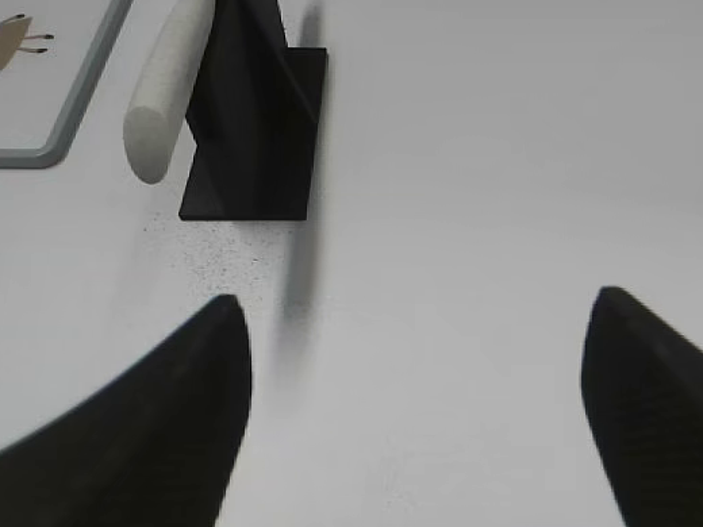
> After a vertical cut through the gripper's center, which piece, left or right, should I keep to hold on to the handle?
left
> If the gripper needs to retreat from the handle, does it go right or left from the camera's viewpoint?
right
